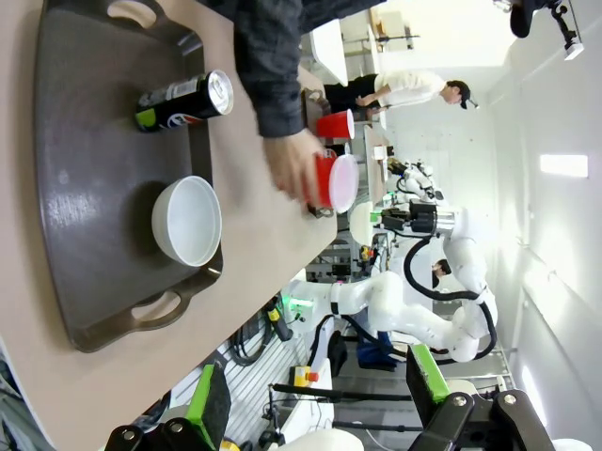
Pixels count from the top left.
[request] Please tell me the depth of the surface at (572, 233) as seen from the camera.
[reply] 7.8 ft
[request] Camera-to-surface at (510, 56) range?
[reply] 11.1 ft
[request] Calculate the distance from the surface at (572, 233) to the surface at (579, 148).
[reply] 2.5 ft
[request] Tell me the distance from the viewpoint to the surface at (491, 115).
[reply] 14.8 ft
